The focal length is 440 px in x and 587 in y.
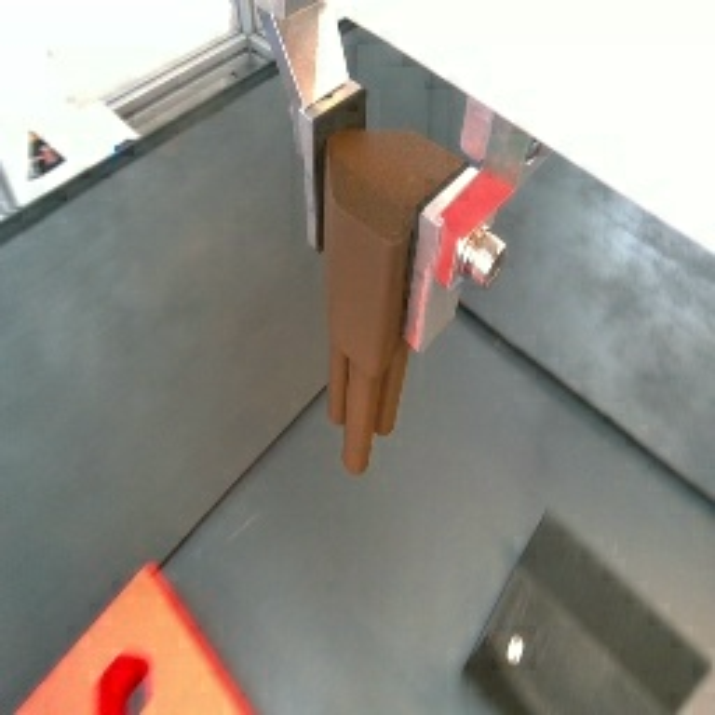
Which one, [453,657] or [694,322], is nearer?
[453,657]

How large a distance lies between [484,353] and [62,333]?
14.77 inches

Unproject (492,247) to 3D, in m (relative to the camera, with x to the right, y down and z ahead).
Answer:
(0.037, -0.022, 0.111)

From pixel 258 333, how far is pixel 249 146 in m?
0.124

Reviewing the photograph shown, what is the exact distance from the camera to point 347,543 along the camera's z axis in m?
0.361

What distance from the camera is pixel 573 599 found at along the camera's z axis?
12.77 inches

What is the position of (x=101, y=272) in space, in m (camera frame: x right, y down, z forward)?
(-0.184, -0.050, 0.324)

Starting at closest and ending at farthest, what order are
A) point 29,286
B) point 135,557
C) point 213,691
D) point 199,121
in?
point 213,691 < point 29,286 < point 135,557 < point 199,121

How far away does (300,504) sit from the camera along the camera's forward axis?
0.378 m

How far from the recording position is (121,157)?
0.341 meters

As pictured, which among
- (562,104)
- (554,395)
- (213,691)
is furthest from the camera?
(554,395)

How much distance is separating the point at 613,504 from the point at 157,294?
404 millimetres

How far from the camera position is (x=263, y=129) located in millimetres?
390

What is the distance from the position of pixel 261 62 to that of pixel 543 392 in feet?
2.281

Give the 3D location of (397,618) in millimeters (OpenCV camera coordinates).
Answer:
(38, 148, 334)

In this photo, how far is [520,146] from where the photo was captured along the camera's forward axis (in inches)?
4.01

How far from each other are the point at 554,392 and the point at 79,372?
0.416m

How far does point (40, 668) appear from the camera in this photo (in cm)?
30.5

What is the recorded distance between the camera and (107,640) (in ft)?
0.922

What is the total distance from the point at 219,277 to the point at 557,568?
0.321 m

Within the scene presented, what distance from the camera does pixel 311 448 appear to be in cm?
40.3

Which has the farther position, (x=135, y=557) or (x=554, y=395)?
(x=554, y=395)

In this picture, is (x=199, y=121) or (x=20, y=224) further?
(x=199, y=121)
